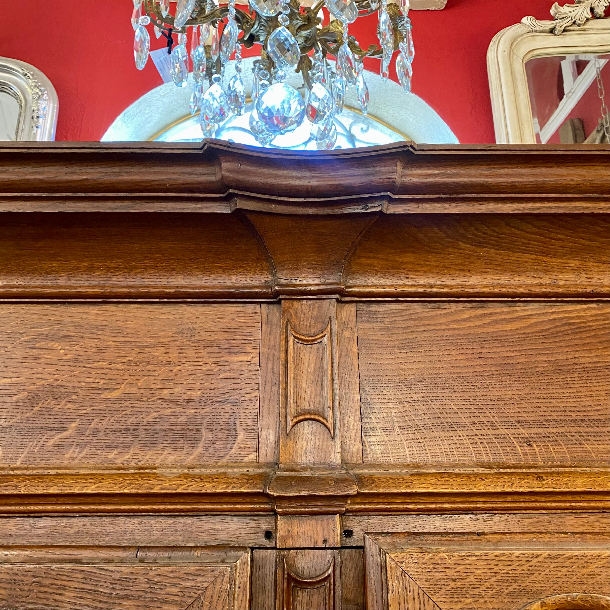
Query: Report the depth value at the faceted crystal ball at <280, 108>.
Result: 1268 millimeters
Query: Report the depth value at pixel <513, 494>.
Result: 792 millimeters
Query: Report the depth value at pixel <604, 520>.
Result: 796 millimeters
